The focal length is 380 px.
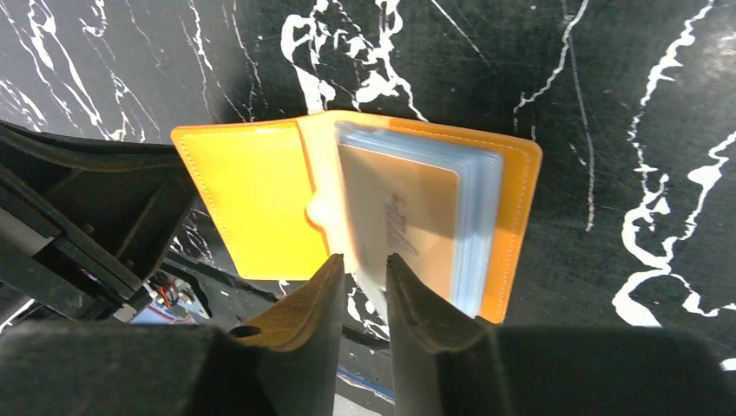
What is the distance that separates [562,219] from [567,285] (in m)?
0.04

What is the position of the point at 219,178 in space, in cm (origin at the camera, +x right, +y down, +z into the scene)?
(-7.1, -1.6, 17.8)

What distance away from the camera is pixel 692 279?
0.14m

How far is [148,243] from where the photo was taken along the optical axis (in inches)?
7.41

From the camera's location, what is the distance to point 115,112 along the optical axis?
254 millimetres

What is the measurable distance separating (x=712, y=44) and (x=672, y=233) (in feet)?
0.21

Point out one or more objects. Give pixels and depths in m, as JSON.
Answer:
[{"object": "gold-tan credit card", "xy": [404, 212], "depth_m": 0.155}]

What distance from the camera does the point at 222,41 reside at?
0.556 ft

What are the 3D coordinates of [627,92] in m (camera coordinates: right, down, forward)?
(0.076, -0.035, 0.109)

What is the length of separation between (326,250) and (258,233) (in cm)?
3.7

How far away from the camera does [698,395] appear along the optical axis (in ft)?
0.10

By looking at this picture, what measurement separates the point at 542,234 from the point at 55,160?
0.613ft

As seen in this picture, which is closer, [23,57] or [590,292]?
[590,292]

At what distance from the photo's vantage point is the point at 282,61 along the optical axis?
0.16 metres

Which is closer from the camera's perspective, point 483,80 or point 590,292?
point 483,80

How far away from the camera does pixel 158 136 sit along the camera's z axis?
9.70 inches

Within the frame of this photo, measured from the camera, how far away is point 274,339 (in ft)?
0.22

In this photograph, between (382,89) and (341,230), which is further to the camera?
(341,230)
